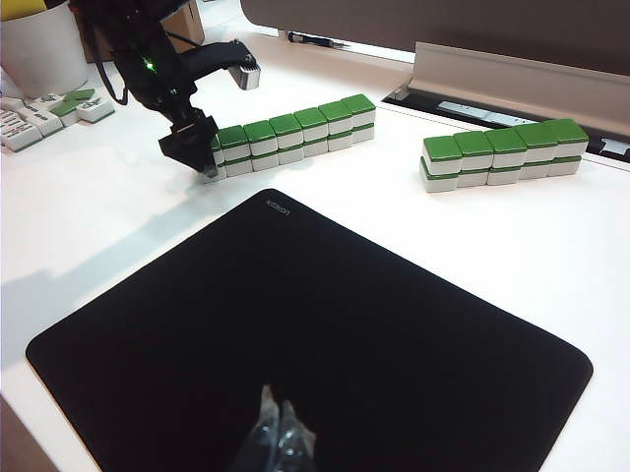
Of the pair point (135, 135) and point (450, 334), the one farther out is point (135, 135).
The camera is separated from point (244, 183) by 54.1 centimetres.
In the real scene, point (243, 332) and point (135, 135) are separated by 42.0 centimetres, point to point.
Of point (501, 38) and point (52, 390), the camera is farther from point (501, 38).
